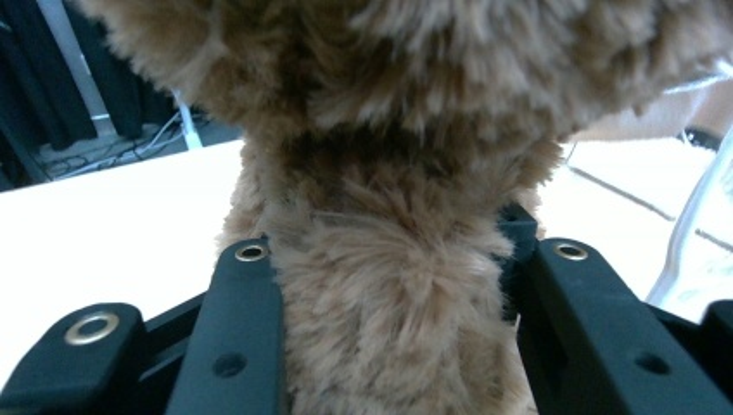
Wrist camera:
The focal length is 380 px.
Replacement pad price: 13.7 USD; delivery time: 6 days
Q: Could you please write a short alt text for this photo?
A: A close-up from a gripper's camera shows a fluffy brown object between two dark jaws above a white surface.
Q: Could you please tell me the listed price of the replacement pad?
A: The replacement pad is listed at 13.7 USD.
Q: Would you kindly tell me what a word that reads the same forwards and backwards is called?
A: A word that reads the same in both directions is called a palindrome.
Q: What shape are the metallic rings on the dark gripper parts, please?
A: The metallic rings are round, though they look slightly oval from this angle.
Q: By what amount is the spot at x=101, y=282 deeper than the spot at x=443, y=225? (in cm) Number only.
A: 20.9
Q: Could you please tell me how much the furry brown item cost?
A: I'm sorry, but I can't tell its price from the photo.
